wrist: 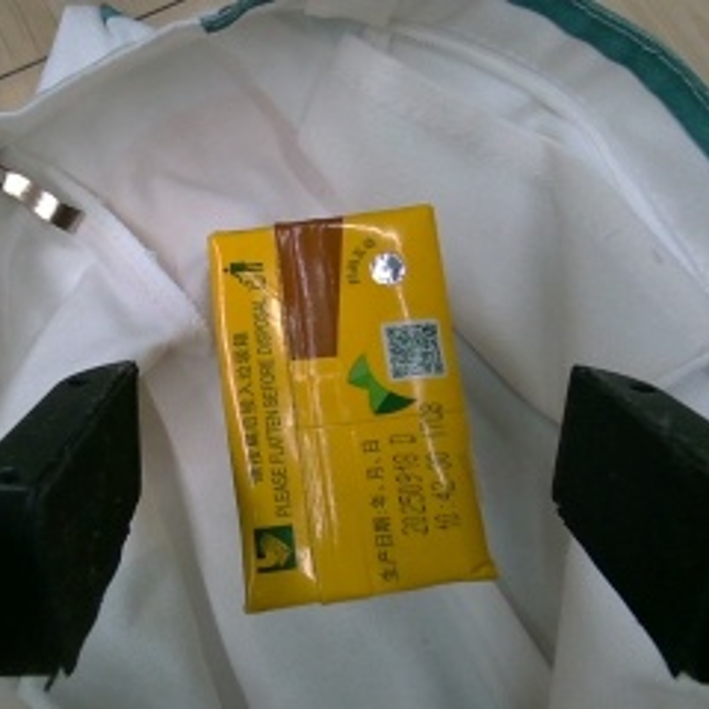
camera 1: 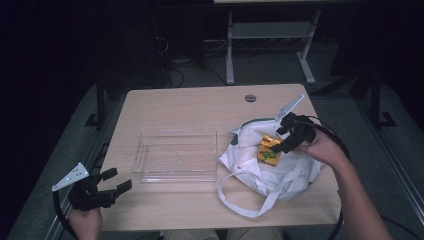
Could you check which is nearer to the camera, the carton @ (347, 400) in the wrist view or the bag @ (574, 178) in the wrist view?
the carton

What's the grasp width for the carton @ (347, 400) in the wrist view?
39 mm

